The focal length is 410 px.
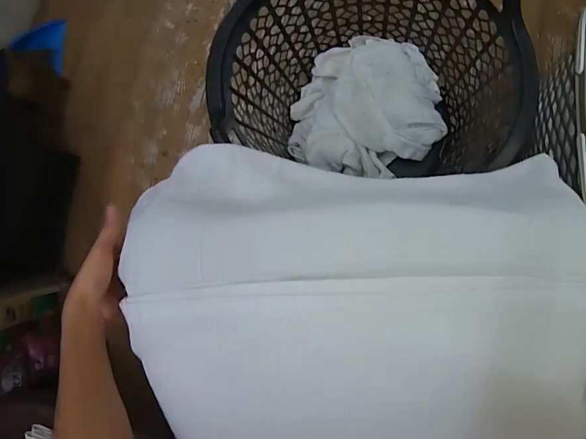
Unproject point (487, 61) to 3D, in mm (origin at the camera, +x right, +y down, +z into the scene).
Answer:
(306, -278, 583)

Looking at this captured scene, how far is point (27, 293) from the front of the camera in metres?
0.897

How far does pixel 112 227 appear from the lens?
0.437m

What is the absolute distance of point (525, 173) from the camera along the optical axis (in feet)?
1.373

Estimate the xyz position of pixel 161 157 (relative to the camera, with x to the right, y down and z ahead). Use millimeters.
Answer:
(-330, -161, 967)

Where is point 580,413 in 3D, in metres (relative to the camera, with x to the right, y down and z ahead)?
(0.295, 0.194, 0.304)

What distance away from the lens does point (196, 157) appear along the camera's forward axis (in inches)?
18.84

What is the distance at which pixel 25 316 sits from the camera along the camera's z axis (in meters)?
0.898

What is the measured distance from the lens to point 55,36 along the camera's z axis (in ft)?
3.092

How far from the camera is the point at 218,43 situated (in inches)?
21.96

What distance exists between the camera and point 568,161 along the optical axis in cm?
50.7

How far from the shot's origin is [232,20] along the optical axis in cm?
55.0
